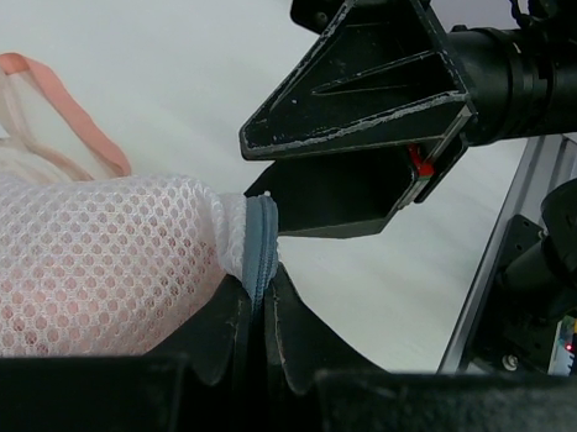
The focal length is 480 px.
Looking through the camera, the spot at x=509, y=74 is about 23 cm away.
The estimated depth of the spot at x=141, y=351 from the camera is 13 cm.
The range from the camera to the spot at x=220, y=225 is 14 cm.
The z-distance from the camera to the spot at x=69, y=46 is 48 cm.
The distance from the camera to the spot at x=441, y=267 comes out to 47 cm.
